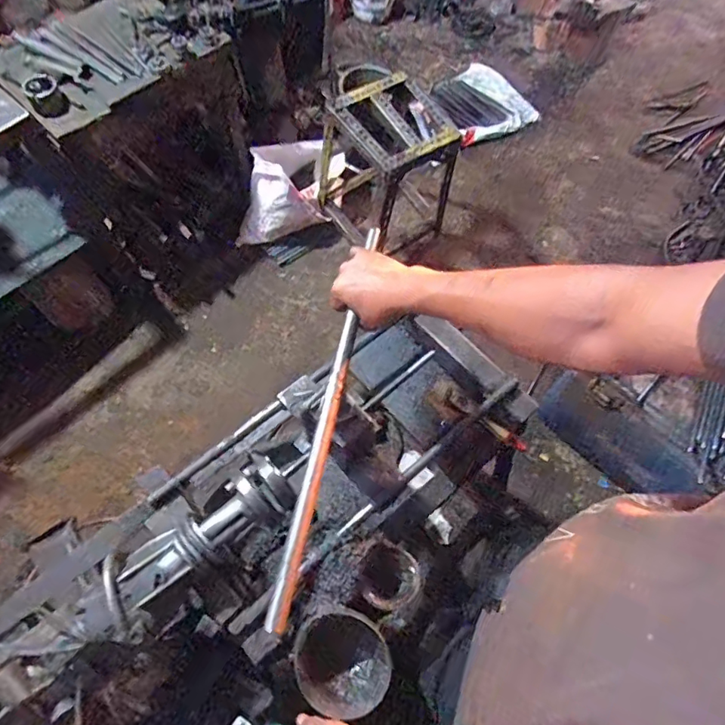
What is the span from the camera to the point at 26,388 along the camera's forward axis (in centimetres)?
146.6

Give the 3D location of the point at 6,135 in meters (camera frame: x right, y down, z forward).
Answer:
(-0.830, -0.529, 1.164)

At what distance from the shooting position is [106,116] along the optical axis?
1265mm

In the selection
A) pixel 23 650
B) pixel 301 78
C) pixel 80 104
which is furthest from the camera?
pixel 301 78

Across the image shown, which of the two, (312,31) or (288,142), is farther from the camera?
(288,142)

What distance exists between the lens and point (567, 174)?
2.075 metres

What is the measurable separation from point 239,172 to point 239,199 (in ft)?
0.283

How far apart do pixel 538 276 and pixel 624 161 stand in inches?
77.18

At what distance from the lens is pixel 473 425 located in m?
0.789

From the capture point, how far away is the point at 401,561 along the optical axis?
0.719 meters

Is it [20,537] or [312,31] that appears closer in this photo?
[20,537]

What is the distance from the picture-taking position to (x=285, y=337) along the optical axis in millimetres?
1626

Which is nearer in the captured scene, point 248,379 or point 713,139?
point 248,379

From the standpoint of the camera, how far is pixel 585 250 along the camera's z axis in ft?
5.972

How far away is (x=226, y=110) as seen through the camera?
4.856 ft

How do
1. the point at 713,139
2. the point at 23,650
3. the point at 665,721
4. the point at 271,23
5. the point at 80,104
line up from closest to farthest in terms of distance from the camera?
1. the point at 665,721
2. the point at 23,650
3. the point at 80,104
4. the point at 271,23
5. the point at 713,139

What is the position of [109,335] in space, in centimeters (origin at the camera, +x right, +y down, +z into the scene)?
(-80.5, -8.5, 159.0)

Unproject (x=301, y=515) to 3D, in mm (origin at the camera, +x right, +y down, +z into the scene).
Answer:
(-60, 151, 493)

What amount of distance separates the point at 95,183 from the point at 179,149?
0.249 meters

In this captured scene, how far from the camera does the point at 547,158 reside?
2073mm

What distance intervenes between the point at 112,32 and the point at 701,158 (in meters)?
2.088

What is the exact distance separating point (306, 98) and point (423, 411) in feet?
4.407

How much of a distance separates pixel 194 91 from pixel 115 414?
948mm
